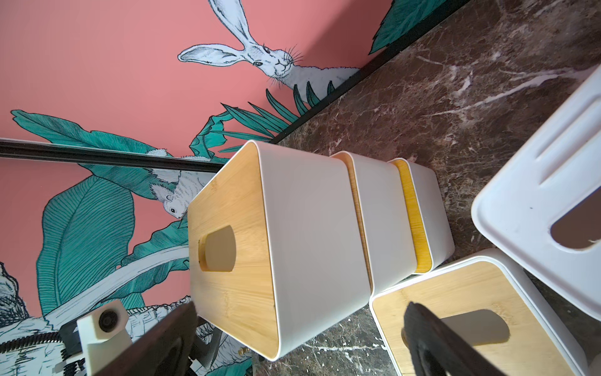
L/R offset to the tilted white box at (546, 195) from the tips? (in cm)
20.4cm to the right.
What's the approach-axis offset to the tilted white box at (546, 195) from the fingertips? (in cm)
9.3cm.
